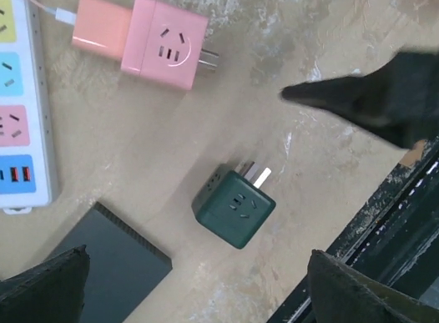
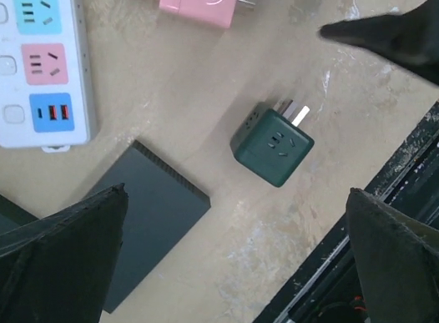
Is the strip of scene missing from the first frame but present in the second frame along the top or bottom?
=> Bottom
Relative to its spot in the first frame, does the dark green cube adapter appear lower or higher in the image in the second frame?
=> Higher
